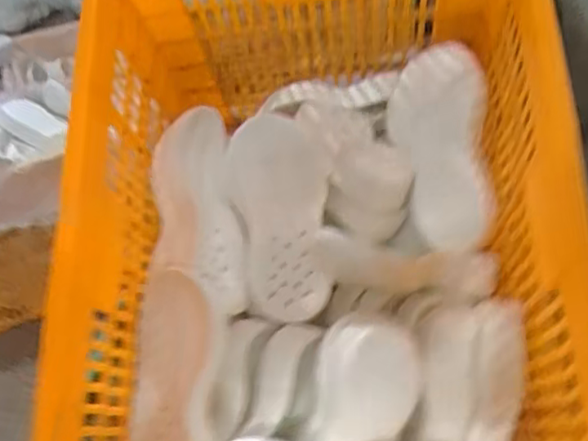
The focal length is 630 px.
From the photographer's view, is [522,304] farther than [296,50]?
No

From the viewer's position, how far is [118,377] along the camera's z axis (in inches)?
26.28

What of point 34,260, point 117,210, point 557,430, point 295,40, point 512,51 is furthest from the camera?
point 34,260

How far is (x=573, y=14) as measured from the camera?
261.4 cm

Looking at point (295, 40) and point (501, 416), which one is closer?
point (501, 416)

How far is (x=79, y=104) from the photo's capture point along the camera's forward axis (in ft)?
2.162

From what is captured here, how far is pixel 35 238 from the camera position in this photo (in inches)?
53.98

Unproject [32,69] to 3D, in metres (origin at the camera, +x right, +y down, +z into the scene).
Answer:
(-0.803, -0.465, 1.916)

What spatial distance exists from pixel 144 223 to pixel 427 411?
386 mm

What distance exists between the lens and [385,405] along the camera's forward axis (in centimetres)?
67.7

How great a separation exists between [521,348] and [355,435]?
0.204 metres

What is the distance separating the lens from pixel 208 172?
2.696 feet

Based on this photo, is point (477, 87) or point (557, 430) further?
point (477, 87)

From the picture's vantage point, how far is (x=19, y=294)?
1.440m

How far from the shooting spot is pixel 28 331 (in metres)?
1.461

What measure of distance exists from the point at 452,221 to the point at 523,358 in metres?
0.200

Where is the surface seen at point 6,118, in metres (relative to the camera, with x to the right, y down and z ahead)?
(-0.684, -0.244, 1.486)

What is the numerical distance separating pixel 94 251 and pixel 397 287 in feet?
1.152

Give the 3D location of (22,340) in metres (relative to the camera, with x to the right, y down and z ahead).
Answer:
(-0.638, 0.283, 1.467)

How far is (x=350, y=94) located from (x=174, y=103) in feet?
0.888

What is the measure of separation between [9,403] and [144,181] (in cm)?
97.6

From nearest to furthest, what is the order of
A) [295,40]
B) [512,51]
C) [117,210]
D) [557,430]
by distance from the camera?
[557,430] → [117,210] → [512,51] → [295,40]

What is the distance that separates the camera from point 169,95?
95.3 centimetres
